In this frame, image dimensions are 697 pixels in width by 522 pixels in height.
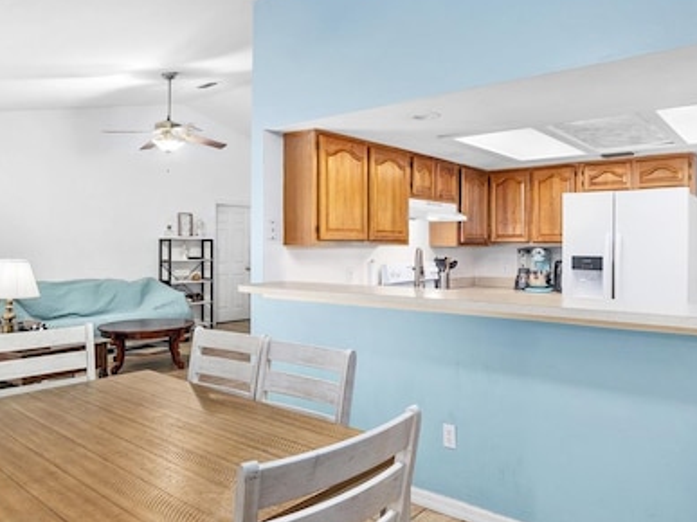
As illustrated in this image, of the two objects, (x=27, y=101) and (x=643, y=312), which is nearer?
(x=643, y=312)

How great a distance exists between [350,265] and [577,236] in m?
1.75

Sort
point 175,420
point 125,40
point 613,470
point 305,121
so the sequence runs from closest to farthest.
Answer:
point 175,420 → point 613,470 → point 305,121 → point 125,40

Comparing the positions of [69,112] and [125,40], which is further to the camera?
[69,112]

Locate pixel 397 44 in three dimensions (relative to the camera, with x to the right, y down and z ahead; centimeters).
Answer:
(24, -103, 264)

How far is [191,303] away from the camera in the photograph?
824 centimetres

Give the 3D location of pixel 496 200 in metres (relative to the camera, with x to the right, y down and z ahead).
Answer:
(1.39, -0.57, 5.21)

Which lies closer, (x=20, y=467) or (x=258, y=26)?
(x=20, y=467)

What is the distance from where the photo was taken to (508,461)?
95.1 inches

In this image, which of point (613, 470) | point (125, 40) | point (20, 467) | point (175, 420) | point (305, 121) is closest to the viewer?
point (20, 467)

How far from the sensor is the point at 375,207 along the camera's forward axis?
3.76 m

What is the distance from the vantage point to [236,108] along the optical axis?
24.4ft

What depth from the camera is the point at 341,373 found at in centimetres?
182

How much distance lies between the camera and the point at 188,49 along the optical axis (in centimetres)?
433

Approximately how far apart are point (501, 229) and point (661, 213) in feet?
5.25

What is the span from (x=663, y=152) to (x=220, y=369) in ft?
12.0

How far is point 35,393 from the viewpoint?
2.11m

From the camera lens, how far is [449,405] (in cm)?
261

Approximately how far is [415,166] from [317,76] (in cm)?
133

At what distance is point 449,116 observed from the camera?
2900 mm

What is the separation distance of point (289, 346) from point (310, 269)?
5.57 ft

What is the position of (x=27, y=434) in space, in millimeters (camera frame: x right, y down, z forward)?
(-895, 487, 1677)

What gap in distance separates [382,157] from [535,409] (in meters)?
2.06
